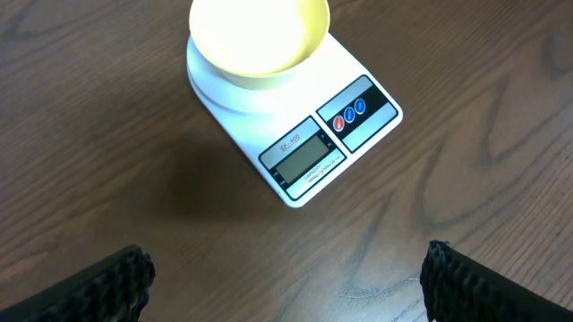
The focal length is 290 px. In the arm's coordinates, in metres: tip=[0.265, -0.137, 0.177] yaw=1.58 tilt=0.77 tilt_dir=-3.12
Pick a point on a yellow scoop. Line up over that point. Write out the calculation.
Yellow scoop: pixel (257, 36)
Going straight down, the gripper lands at: (288, 257)
Offset right in the picture ≈ -0.032 m
Offset up in the picture ≈ 0.205 m
Picture right, in the arm's axes = (cos(yaw), sin(yaw)) = (cos(1.58), sin(1.58)) = (-0.009, 1.000)
Picture up, in the arm's axes = (-sin(yaw), cos(yaw)) = (-1.000, -0.009)
Move = offset right × picture right + offset up × picture up = -0.032 × (-0.009, 1.000) + 0.205 × (-1.000, -0.009) = (-0.205, -0.034) m
New position = tip + move = (0.265, -0.137) + (-0.205, -0.034) = (0.060, -0.171) m
Distance to move = √((-0.205)² + (-0.034)²) = 0.208 m
Lined up before moving (within 0.02 m)? 0.208 ≥ 0.02, so no
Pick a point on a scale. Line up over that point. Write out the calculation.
Scale: pixel (303, 125)
Going straight down, the gripper lands at: (288, 257)
Offset right in the picture ≈ 0.013 m
Offset up in the picture ≈ 0.123 m
Picture right, in the arm's axes = (cos(yaw), sin(yaw)) = (cos(1.58), sin(1.58)) = (-0.009, 1.000)
Picture up, in the arm's axes = (-sin(yaw), cos(yaw)) = (-1.000, -0.009)
Move = offset right × picture right + offset up × picture up = 0.013 × (-0.009, 1.000) + 0.123 × (-1.000, -0.009) = (-0.123, 0.012) m
New position = tip + move = (0.265, -0.137) + (-0.123, 0.012) = (0.142, -0.125) m
Distance to move = √((-0.123)² + 0.012²) = 0.124 m
Lined up before moving (within 0.02 m)? 0.124 ≥ 0.02, so no
